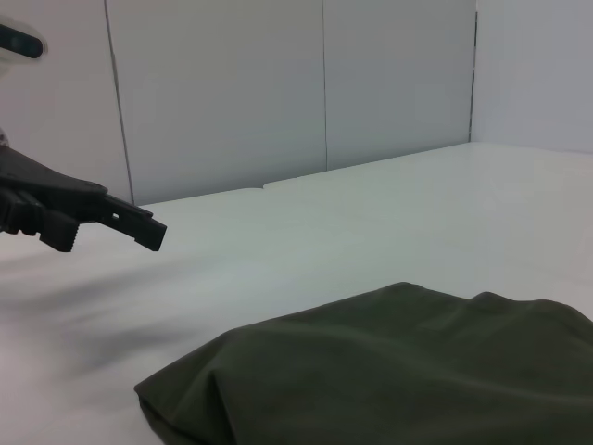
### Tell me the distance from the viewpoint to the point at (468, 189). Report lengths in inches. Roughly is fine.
35 inches.

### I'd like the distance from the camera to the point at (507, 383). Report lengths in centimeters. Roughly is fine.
36 centimeters.

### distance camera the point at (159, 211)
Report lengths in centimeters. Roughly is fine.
85 centimeters.

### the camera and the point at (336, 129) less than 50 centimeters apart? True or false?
False.

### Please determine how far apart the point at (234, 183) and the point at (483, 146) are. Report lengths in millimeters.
586 millimeters.

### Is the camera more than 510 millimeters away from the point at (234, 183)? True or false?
True.

